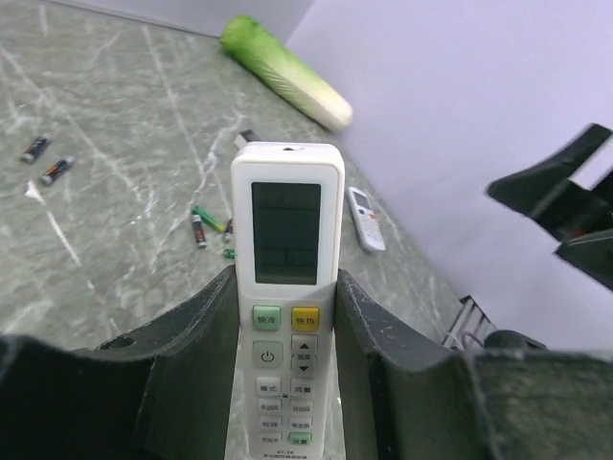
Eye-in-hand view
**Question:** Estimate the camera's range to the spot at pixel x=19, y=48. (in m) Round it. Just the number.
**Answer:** 0.43

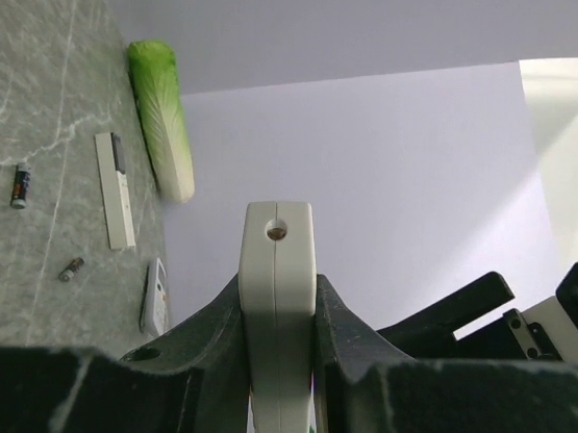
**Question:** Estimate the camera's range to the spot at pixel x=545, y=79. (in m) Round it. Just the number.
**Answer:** 1.06

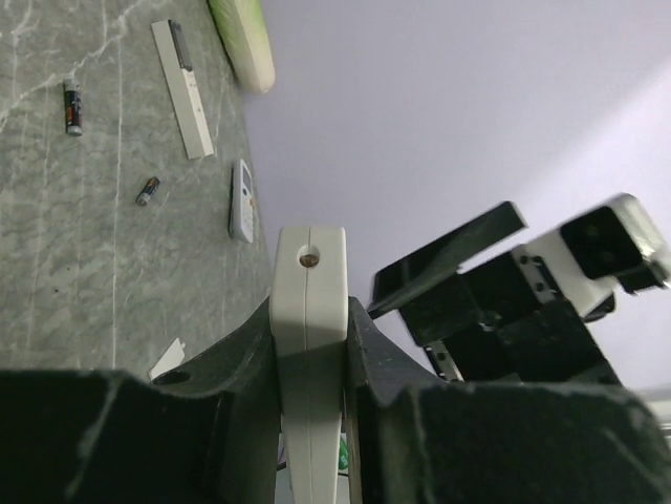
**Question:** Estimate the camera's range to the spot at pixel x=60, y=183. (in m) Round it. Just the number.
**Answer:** 0.29

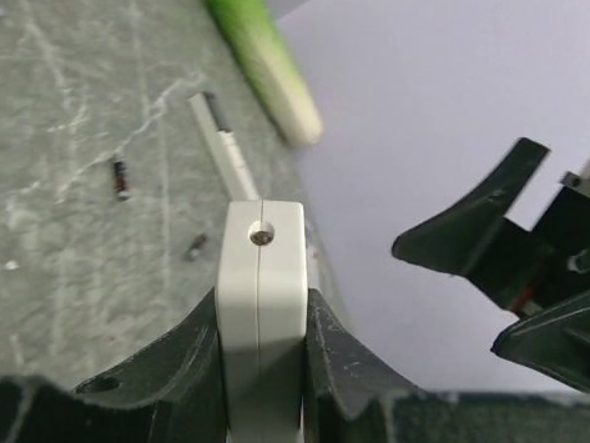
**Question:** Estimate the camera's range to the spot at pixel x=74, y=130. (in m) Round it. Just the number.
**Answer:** 0.39

